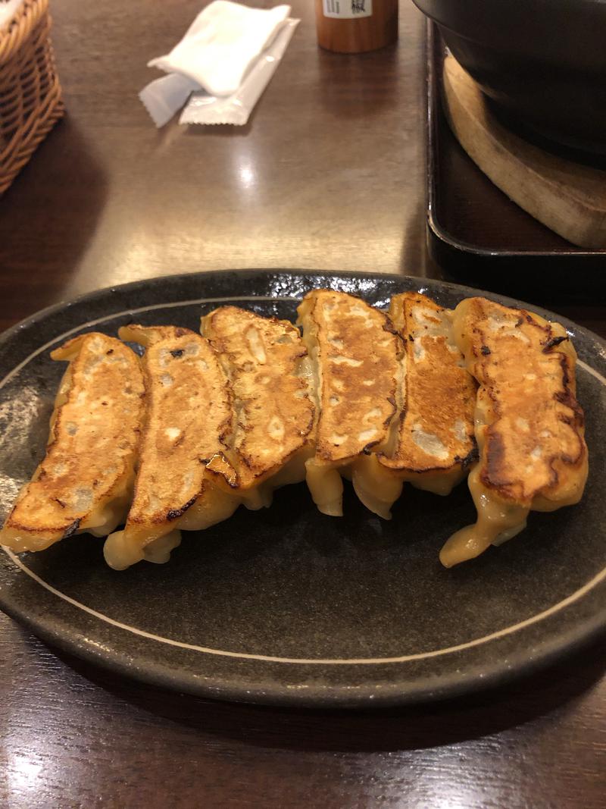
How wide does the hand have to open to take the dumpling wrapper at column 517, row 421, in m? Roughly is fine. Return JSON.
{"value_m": 0.03}

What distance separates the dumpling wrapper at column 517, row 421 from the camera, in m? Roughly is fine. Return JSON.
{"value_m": 0.33}

